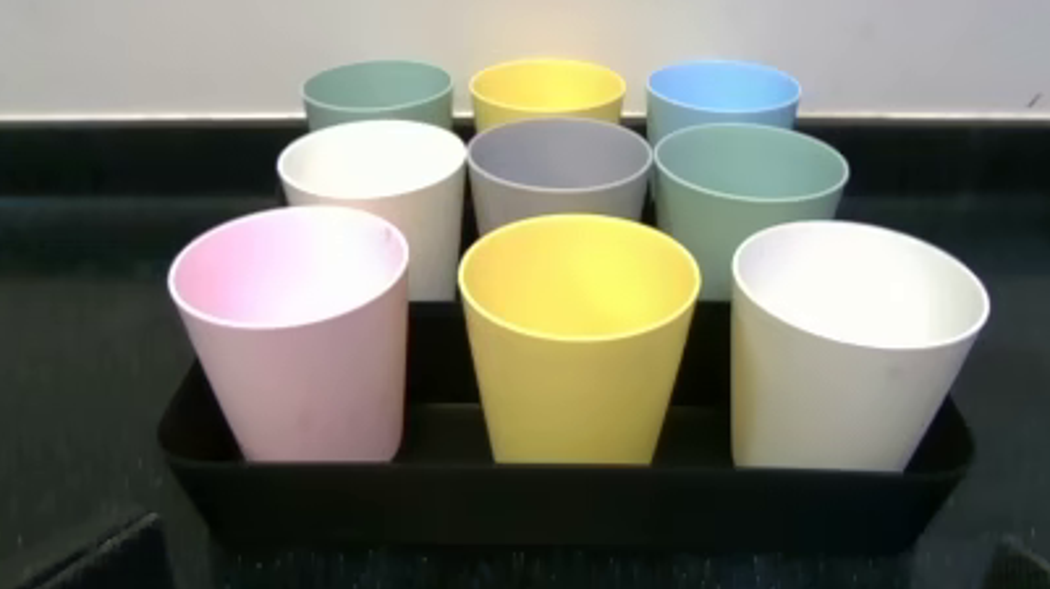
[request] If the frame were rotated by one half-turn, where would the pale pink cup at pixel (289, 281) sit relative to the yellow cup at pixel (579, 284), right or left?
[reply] right
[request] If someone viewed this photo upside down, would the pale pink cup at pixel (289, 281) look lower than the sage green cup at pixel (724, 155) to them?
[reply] no
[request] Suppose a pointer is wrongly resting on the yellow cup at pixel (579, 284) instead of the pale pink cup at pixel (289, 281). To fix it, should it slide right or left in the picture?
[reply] left
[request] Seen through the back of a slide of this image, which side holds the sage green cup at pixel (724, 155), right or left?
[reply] left
